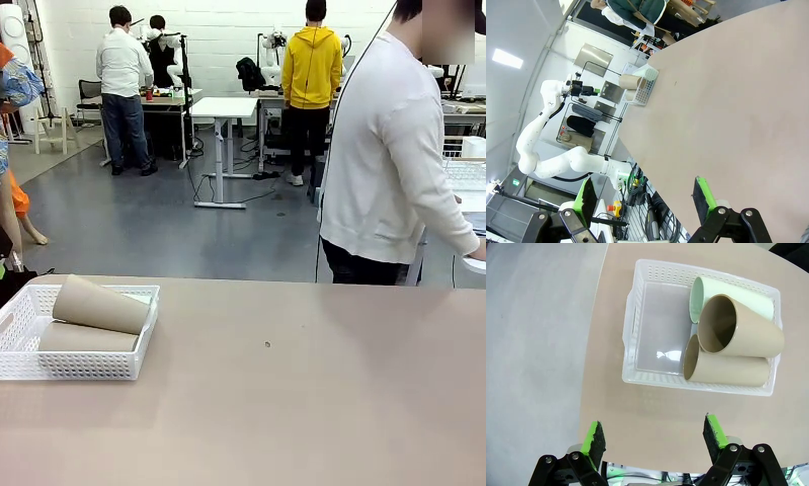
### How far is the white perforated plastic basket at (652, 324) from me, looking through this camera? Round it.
14 inches

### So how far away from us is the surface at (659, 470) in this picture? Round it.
15 inches

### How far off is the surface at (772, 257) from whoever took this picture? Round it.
13 inches

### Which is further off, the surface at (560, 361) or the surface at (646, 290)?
the surface at (560, 361)

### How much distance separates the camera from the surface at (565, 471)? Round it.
3 inches

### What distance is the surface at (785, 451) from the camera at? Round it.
15 inches

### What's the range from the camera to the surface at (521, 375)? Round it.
48 inches

